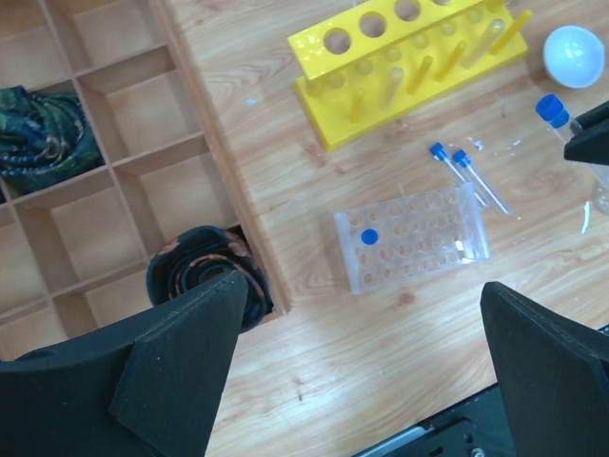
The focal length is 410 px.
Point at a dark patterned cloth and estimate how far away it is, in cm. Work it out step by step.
Location: (34, 147)
Edges: (11, 87), (49, 186)
Size in pixels = sqrt((49 - 11)^2 + (186 - 87)^2) = 106 px
True size: about 8.1 cm
Depth = focal length * true size / size in pixels = 410 * 8.1 / 106 = 31.3 cm
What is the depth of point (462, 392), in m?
0.408
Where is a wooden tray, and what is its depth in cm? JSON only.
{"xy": [54, 251], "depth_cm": 36.1}
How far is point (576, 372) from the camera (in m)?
0.082
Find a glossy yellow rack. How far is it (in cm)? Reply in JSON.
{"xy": [430, 59], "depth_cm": 34.1}
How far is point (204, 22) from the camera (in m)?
0.403
